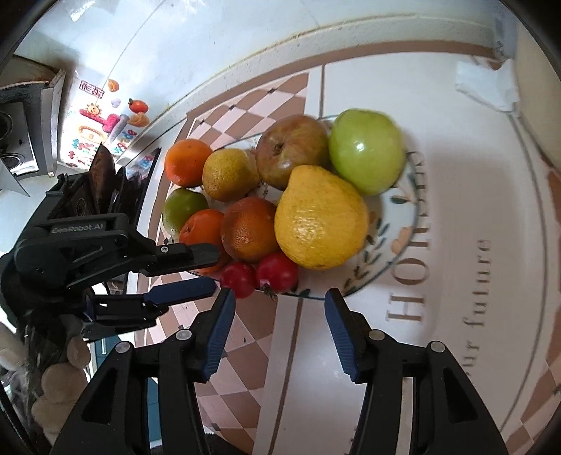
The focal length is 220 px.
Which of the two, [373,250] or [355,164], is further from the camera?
[373,250]

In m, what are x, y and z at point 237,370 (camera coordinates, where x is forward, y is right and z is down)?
(0.196, -0.045, 0.141)

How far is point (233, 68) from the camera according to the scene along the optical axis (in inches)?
11.27

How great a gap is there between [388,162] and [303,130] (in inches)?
2.48

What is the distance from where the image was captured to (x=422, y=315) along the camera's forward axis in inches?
4.90

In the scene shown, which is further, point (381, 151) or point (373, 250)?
point (373, 250)

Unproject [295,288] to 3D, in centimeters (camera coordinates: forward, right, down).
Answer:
(15.6, 1.2, 3.8)

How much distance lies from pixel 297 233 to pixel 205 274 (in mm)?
119

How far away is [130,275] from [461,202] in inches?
21.74

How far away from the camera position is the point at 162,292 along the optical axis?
0.149 meters

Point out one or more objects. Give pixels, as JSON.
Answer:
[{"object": "stove", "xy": [18, 133]}]

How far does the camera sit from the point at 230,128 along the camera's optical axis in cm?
30.0

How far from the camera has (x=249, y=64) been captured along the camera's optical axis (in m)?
0.276

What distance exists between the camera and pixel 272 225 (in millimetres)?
156

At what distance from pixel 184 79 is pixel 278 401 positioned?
21.05 inches

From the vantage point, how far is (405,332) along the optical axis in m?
0.128

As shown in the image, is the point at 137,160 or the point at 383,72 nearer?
the point at 383,72

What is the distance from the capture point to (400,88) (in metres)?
0.166
